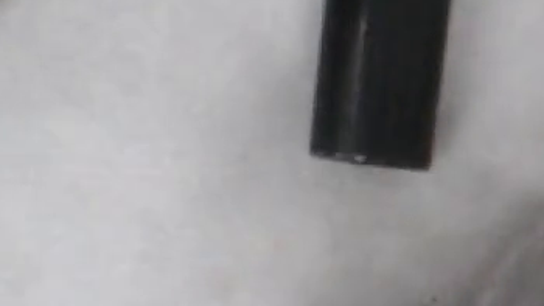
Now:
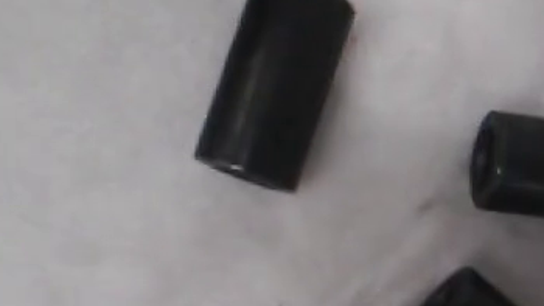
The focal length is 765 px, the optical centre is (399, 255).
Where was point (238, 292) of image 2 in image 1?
[385, 292]
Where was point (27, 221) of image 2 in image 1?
[143, 263]
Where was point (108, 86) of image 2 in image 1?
[193, 92]
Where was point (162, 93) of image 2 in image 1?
[254, 87]
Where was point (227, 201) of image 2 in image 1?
[351, 192]
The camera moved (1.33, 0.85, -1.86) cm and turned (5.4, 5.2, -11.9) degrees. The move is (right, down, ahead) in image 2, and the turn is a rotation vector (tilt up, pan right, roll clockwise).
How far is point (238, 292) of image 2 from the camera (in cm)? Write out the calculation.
Same point in image 1: (385, 292)
Lens distortion: small
Without the rotation = (385, 292) rotated by (-5.4, -5.2, 11.9) degrees = (300, 354)
Shift in x = 300 - 238 = 62 px
Pixels from centre = 300 - 399 = -99 px
Depth = (focal length × move right - pixels from centre × move ahead) / shift = (765 × 1.33 - (-99) × (-1.86)) / 62 = (1017.45 - 184.14) / 62 = 833.31 / 62 = 13.4 cm
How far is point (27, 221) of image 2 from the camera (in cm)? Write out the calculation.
Same point in image 1: (143, 263)
Lens distortion: small
Without the rotation = (143, 263) rotated by (-5.4, -5.2, 11.9) degrees = (59, 274)
Shift in y = 274 - 221 = 53 px
Pixels from centre = 274 - 255 = 19 px
Depth = (focal length × move down - pixels from centre × move ahead) / shift = (765 × 0.85 - 19 × (-1.86)) / 53 = (650.25 - (-35.34)) / 53 = 685.59 / 53 = 12.9 cm
